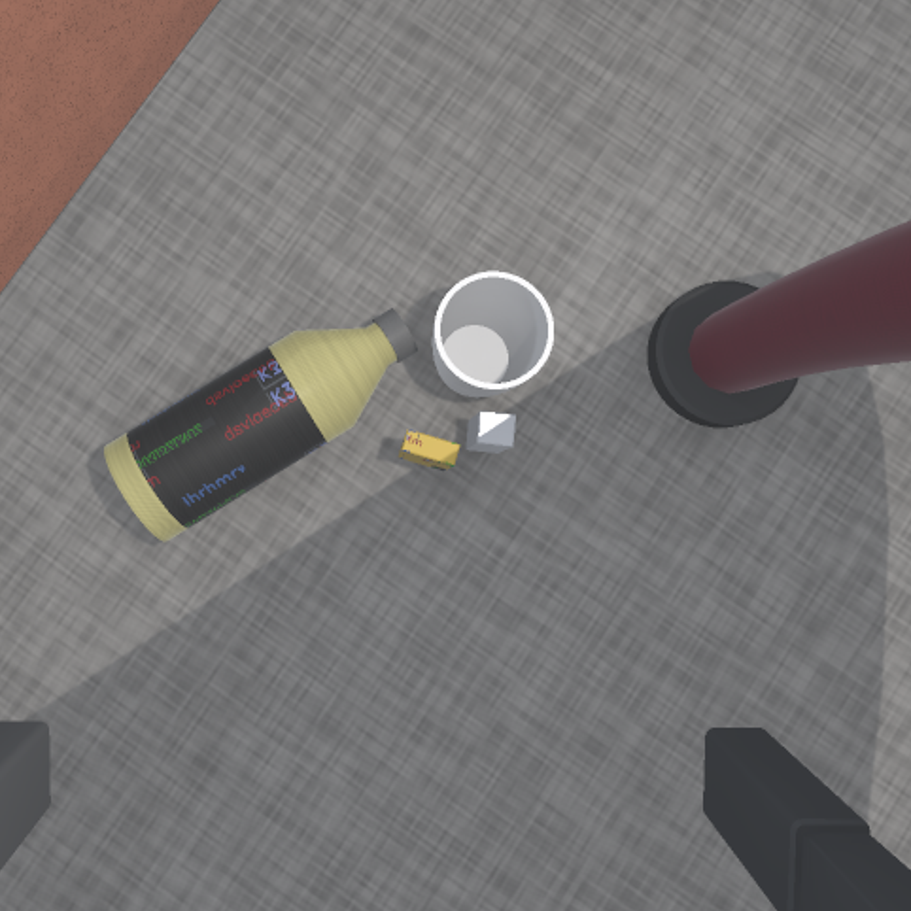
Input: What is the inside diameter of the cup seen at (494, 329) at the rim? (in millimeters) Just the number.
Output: 57
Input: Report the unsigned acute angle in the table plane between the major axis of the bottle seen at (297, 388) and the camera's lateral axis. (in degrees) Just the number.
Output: 32
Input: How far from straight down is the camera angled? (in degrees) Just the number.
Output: 7
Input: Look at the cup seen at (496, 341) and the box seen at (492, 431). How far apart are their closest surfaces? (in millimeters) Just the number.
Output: 9
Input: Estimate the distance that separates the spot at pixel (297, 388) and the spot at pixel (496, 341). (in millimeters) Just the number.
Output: 141
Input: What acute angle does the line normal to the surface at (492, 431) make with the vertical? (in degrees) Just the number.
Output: 1
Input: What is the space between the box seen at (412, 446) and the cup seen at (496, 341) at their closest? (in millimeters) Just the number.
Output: 30
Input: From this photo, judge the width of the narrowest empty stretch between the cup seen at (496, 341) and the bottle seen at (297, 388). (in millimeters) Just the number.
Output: 9
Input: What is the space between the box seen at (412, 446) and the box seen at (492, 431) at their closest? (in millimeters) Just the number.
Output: 10
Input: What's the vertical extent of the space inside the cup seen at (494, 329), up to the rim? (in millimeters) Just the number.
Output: 85
